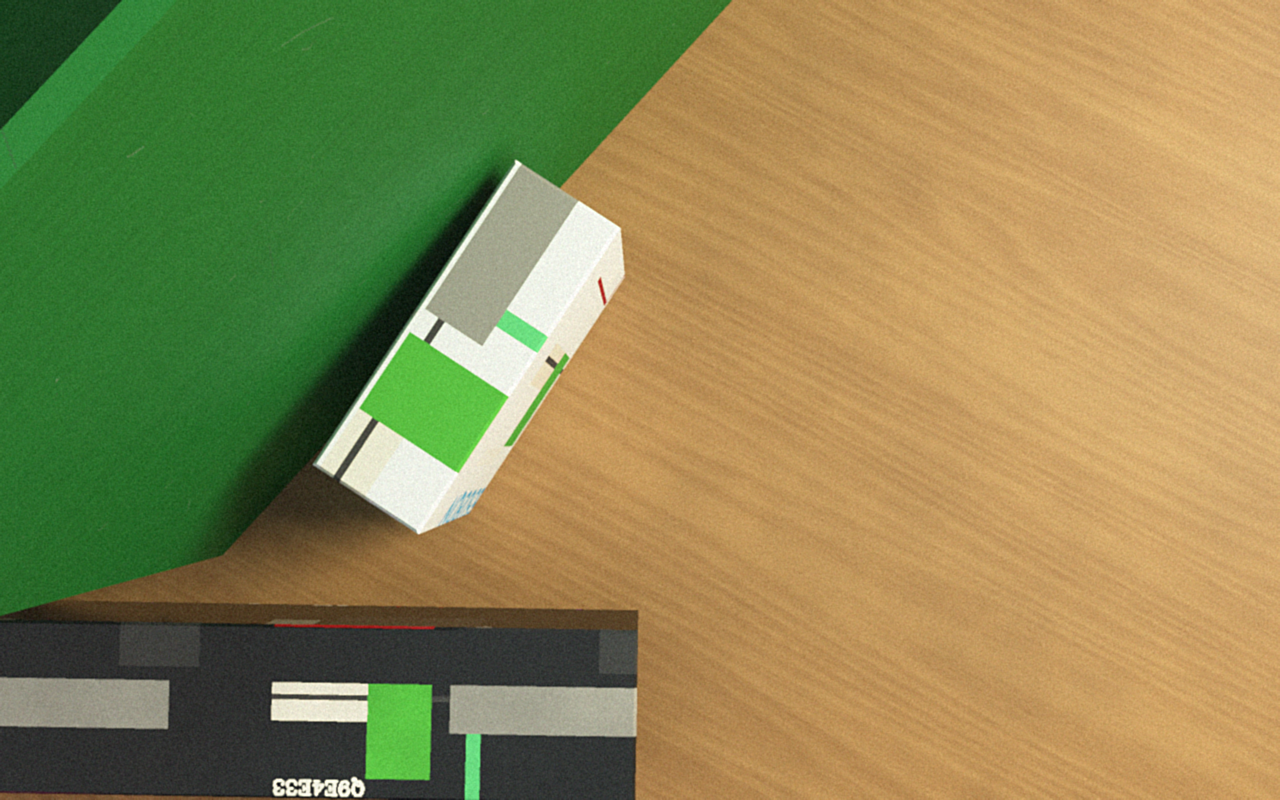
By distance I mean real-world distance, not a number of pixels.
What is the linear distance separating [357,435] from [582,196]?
117 mm

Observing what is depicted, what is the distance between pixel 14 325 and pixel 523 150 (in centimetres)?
15.3

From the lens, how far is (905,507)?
13.45 inches

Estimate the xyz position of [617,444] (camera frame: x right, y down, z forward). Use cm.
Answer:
(-0.7, 1.3, 34.2)

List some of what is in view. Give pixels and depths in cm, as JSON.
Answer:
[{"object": "box", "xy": [478, 354], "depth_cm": 26.4}]

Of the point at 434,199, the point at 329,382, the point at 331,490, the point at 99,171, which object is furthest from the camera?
the point at 331,490

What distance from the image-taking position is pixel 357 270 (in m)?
0.244

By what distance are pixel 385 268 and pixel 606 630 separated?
0.111 meters

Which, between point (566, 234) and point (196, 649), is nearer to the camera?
point (566, 234)

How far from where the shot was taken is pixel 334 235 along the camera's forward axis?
217mm

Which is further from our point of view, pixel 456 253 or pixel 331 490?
pixel 331 490

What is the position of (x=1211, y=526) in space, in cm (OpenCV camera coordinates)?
(16.9, 3.7, 34.1)

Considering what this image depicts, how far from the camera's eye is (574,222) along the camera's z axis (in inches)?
10.42

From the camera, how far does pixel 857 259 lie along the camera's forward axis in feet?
1.129

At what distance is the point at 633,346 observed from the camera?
34.3 cm

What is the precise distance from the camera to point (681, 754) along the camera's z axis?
0.339 meters

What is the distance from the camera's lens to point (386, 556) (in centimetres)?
34.1

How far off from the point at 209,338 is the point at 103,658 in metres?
0.141
